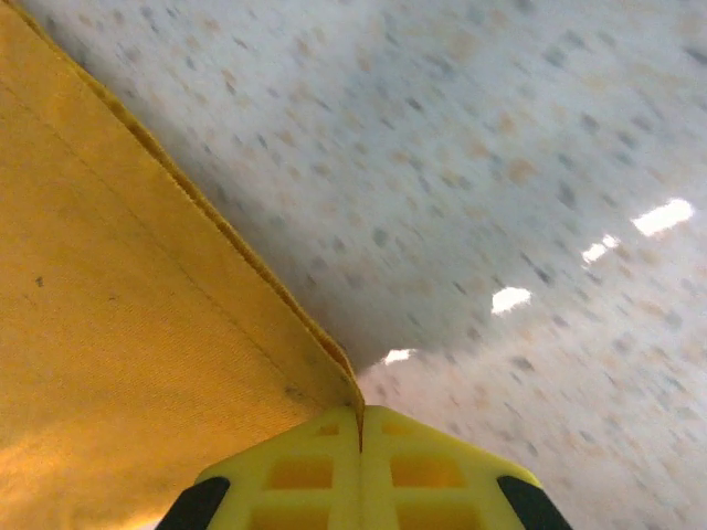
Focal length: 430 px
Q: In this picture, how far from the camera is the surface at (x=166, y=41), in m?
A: ~0.080 metres.
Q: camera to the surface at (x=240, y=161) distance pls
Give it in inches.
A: ~3.5 inches.
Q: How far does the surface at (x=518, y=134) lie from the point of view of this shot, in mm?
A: ~76 millimetres.
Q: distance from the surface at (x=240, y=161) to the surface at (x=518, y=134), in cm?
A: ~5.4 centimetres.
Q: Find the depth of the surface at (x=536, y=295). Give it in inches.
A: ~3.5 inches.
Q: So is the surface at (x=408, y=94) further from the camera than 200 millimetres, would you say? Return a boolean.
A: False
